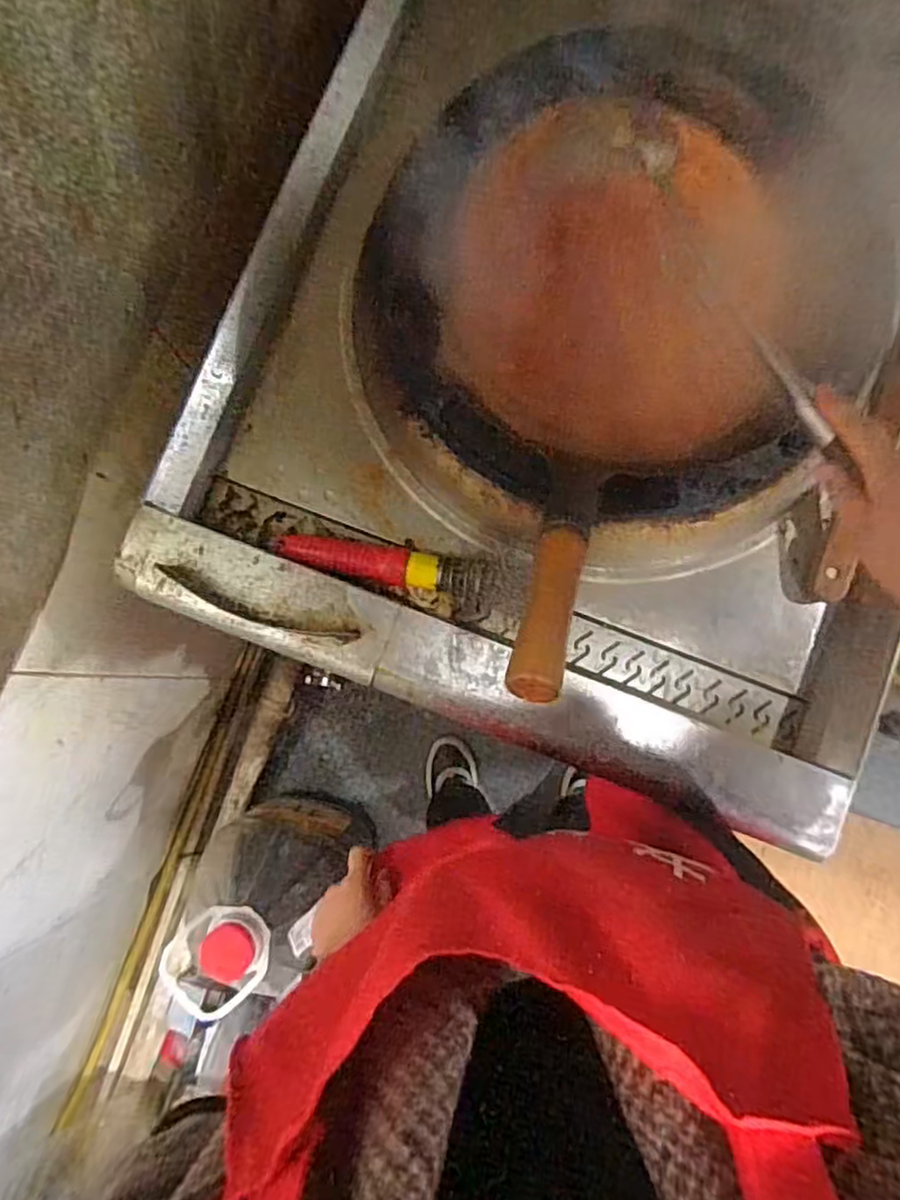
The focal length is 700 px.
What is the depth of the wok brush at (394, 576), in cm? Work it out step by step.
Opposite edges: (275, 551), (487, 585)
Real size across the line of sight: about 20.8 cm
Size in pixels = sqrt((487 - 275)^2 + (585 - 551)^2) = 215 px
Distance from the camera = focal length * real size / size in pixels = 700 * 20.8 / 215 = 67.7 cm
